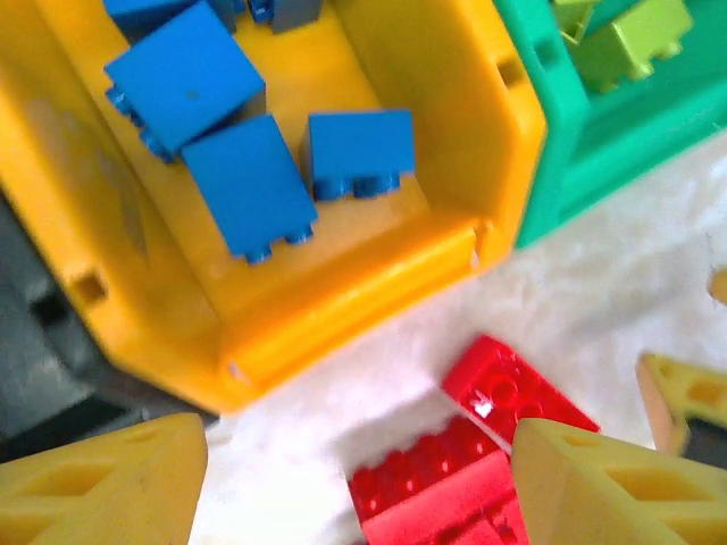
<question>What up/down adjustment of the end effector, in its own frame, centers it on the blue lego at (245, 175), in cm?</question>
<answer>3.8 centimetres up.</answer>
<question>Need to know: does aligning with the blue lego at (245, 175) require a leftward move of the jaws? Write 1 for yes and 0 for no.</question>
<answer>1</answer>
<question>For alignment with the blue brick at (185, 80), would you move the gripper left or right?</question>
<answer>Left.</answer>
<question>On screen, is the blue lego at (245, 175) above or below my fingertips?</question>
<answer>Above.</answer>
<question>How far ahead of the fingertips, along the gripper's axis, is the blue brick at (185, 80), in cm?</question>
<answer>8.2 centimetres.</answer>
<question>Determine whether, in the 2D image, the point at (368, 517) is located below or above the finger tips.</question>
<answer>Below.</answer>
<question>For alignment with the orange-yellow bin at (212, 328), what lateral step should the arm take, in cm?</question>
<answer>5.2 centimetres to the left.</answer>
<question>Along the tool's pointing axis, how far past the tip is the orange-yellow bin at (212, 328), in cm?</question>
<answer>6.5 centimetres.</answer>
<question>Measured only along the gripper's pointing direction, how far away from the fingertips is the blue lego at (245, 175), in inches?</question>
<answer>2.9 inches.</answer>
